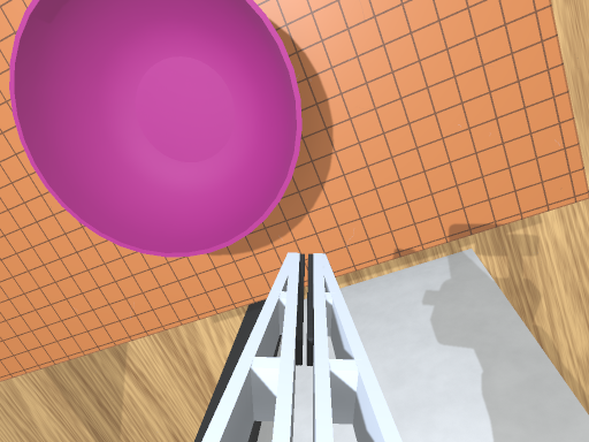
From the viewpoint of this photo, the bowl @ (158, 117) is 29.4 centimeters away.
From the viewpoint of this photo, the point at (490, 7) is 25.1 centimeters away.
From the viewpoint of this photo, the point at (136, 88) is 28.8 centimeters away.
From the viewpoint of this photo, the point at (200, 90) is 28.4 centimeters away.
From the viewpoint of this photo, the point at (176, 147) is 30.0 centimeters away.
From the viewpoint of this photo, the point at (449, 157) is 28.5 centimeters away.
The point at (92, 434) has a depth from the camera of 134.3 centimeters.
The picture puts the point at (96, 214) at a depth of 27.8 centimeters.
